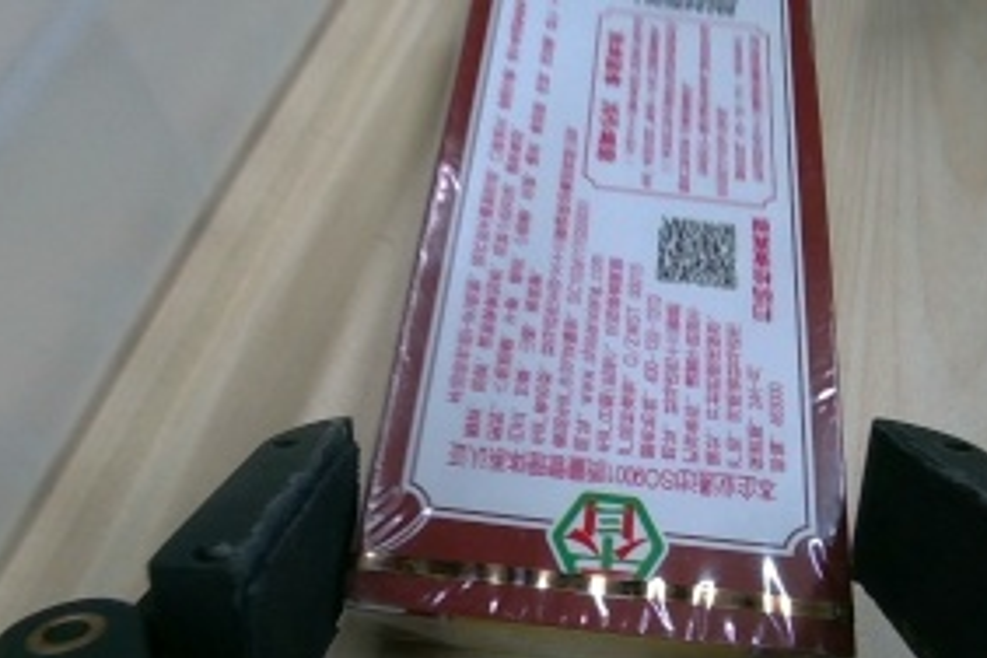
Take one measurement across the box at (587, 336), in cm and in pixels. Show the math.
Actual size ≈ 5.9 cm
Opposite edges: (400, 336), (834, 336)
Size in the image = 834 - 400 = 434 px
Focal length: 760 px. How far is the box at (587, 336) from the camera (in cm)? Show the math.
Depth = focal length * actual size / size in the image = 760 * 5.9 / 434 = 10.3 cm
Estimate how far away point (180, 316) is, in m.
0.127
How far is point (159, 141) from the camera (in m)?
0.139
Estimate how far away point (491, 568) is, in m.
0.091
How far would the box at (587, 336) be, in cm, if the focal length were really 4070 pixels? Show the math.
Depth = focal length * actual size / size in the image = 4070 * 5.9 / 434 = 55.3 cm
